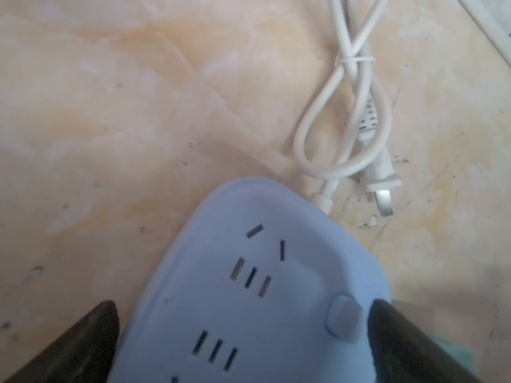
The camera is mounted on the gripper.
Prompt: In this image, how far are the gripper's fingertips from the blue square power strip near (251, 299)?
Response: 1.1 cm

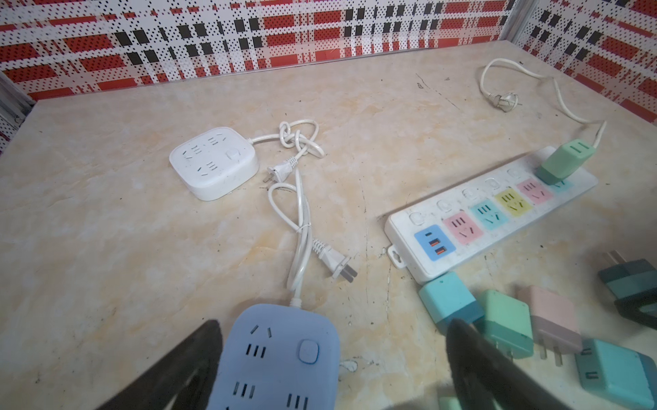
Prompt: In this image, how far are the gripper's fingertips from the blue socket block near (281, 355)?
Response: 12.5 cm

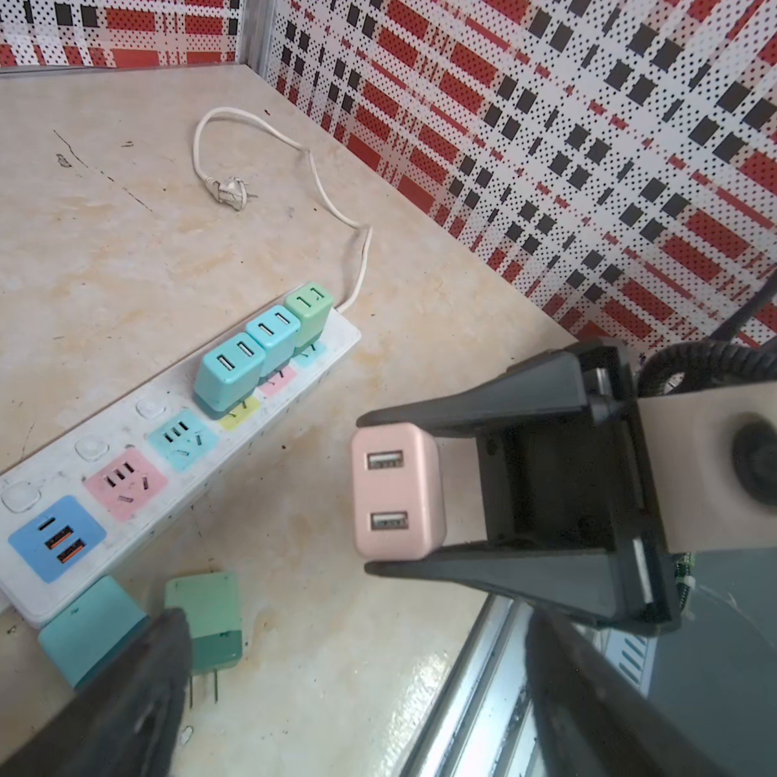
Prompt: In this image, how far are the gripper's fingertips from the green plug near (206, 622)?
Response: 18.3 cm

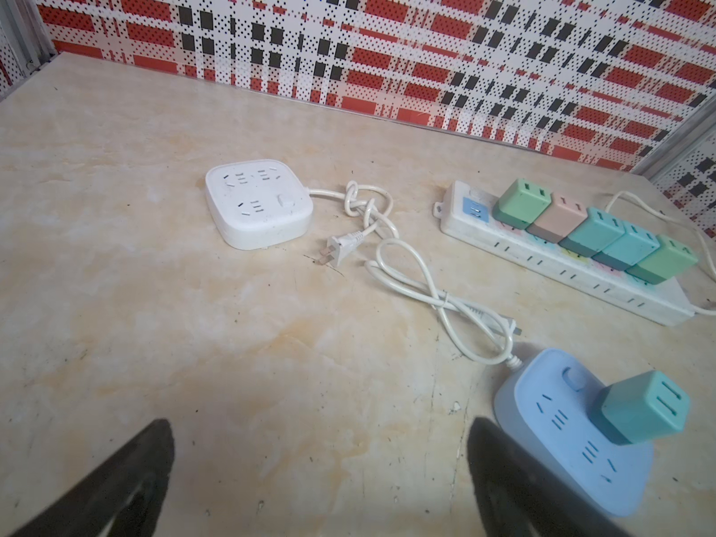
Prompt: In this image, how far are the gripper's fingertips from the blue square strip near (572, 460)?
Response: 23.4 cm

